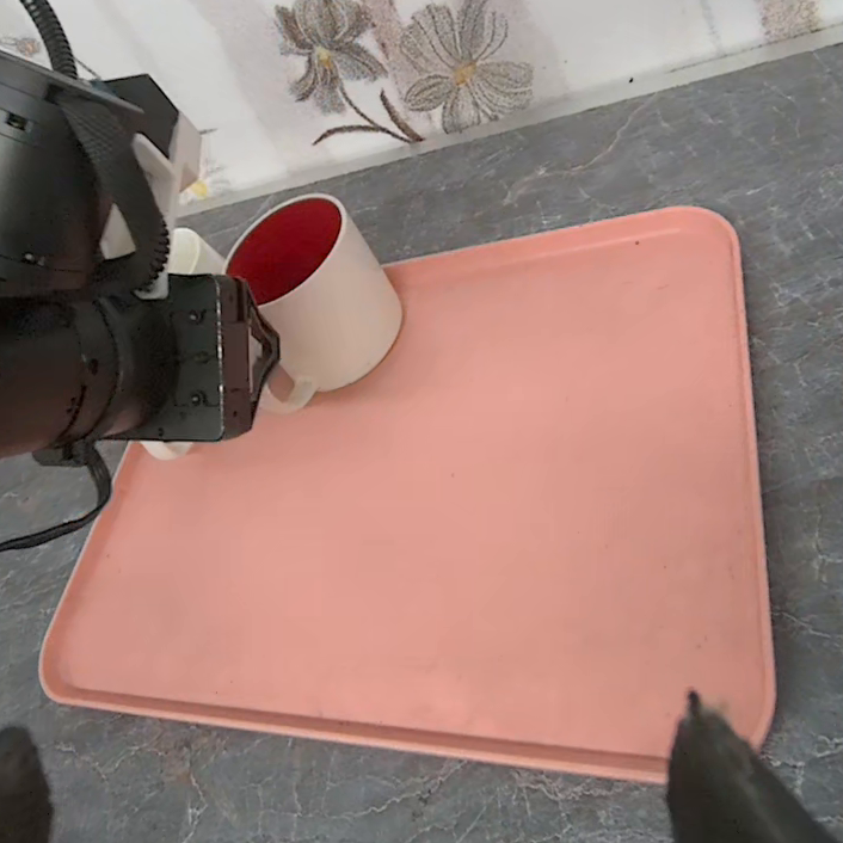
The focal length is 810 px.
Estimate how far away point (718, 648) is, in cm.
30.5
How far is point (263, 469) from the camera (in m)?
0.481
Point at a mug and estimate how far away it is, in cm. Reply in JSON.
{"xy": [301, 296], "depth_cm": 44.0}
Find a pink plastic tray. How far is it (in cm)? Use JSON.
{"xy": [460, 565], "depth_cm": 38.0}
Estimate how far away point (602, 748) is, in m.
0.304
